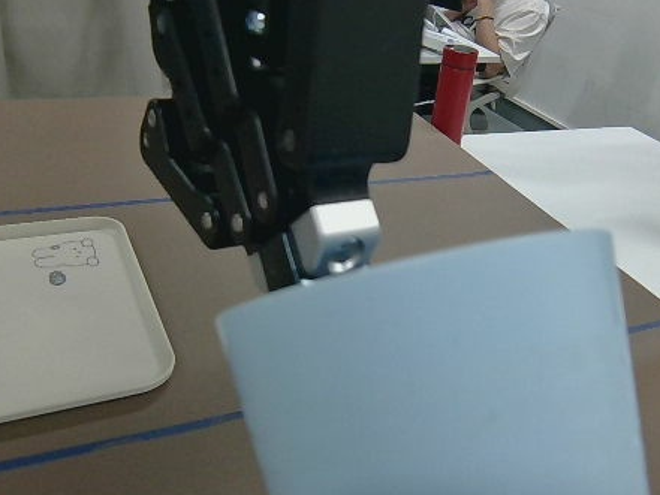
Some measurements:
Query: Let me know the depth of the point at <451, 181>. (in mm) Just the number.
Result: 1042
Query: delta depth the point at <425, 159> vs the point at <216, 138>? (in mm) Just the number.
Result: 892
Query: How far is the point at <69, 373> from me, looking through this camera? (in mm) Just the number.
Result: 611
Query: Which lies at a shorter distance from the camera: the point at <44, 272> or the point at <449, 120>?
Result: point at <44, 272>
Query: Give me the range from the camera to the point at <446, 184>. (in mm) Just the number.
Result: 1029
